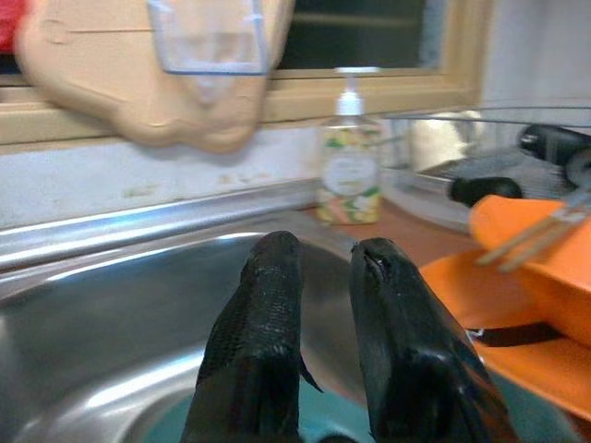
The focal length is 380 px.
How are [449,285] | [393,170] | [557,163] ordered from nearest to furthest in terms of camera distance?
[449,285] → [557,163] → [393,170]

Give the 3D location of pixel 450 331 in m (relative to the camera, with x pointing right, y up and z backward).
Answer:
(0.026, -0.019, -0.063)

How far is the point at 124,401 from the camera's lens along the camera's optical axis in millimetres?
386

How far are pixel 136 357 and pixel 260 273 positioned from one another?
15.78 inches

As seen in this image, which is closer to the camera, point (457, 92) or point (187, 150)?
point (187, 150)

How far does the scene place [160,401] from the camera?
30.9 cm

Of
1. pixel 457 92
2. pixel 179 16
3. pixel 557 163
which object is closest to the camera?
pixel 179 16

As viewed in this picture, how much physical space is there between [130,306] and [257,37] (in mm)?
338

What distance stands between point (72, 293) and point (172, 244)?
0.352ft

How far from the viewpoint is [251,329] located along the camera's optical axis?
0.062 m

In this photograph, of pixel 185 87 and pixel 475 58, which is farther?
pixel 475 58

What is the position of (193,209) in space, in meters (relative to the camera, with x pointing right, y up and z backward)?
(-0.134, 0.014, -0.477)

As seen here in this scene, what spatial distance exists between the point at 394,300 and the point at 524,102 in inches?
35.04

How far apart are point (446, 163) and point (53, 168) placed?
49.6 cm

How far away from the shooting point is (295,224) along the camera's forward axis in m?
0.460

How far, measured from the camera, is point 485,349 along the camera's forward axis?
212 mm

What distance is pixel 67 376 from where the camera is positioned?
36.8cm

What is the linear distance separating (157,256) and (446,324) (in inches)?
15.05

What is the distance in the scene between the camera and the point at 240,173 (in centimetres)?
52.1

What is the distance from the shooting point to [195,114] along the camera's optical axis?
0.450m

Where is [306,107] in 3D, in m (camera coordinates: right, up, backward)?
(0.012, 0.167, -0.548)

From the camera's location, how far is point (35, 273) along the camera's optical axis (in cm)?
36.5

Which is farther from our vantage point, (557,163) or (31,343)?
(557,163)
